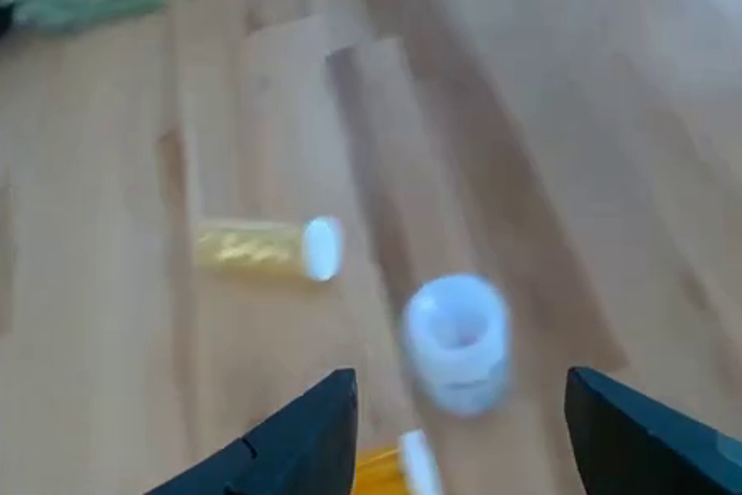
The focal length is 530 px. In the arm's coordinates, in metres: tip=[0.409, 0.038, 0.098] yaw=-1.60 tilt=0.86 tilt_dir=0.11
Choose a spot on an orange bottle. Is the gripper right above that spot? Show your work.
Orange bottle: at (386, 479)
Spot straight below the gripper: (493, 476)
Offset right in the picture ≈ -0.040 m
Offset up in the picture ≈ 0.000 m
Picture right, in the arm's axes = (cos(yaw), sin(yaw)) = (cos(-1.60), sin(-1.60)) = (-0.029, -1.000)
Picture up, in the arm's axes = (-sin(yaw), cos(yaw)) = (1.000, -0.029)
Move = offset right × picture right + offset up × picture up = -0.040 × (-0.029, -1.000) + 0.000 × (1.000, -0.029) = (0.001, 0.040) m
New position = tip + move = (0.409, 0.038) + (0.001, 0.040) = (0.410, 0.078) m
Distance to move = √(0.001² + 0.040²) = 0.040 m
Lined up (within 0.02 m)? 0.040 ≥ 0.02, so no
